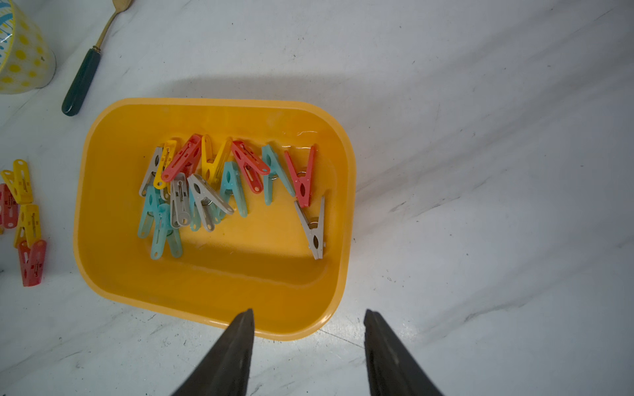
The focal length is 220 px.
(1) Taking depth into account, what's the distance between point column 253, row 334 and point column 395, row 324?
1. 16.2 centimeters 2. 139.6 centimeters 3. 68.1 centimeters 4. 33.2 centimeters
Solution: 1
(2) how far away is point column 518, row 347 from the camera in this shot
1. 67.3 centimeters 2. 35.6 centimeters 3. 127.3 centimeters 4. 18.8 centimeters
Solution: 4
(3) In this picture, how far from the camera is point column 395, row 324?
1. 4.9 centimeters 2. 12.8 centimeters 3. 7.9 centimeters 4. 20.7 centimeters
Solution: 4
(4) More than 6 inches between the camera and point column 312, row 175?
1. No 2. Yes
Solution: 2
